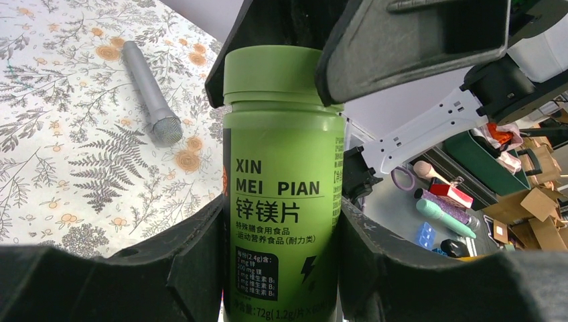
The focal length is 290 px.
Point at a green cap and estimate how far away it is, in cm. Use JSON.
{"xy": [268, 70], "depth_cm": 9.5}
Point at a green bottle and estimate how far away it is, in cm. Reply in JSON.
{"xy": [282, 131], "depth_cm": 9.7}
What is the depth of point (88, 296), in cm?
4.6
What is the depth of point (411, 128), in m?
0.478
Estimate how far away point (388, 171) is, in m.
0.505
